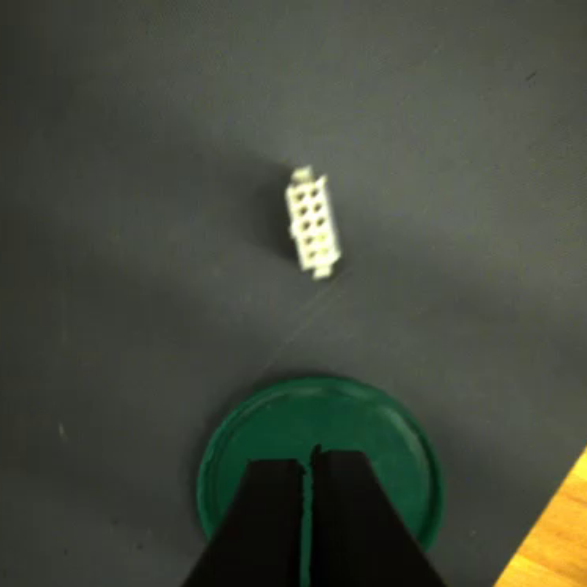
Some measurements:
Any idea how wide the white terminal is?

About 11mm, judging by the image.

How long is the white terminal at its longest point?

Maybe 31mm.

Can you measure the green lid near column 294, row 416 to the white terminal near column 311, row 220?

About 60mm apart.

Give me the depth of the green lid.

Looks like 284mm.

